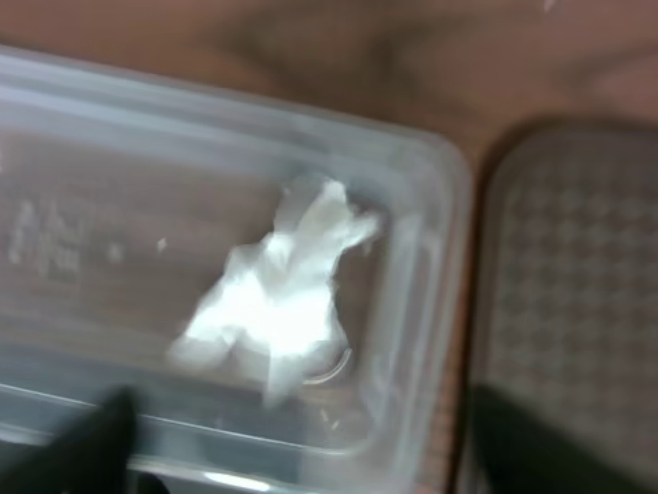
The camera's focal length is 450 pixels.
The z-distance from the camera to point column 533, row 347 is 254 mm.
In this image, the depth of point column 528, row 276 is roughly 257 mm.
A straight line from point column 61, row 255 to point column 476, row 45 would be 269 mm long.
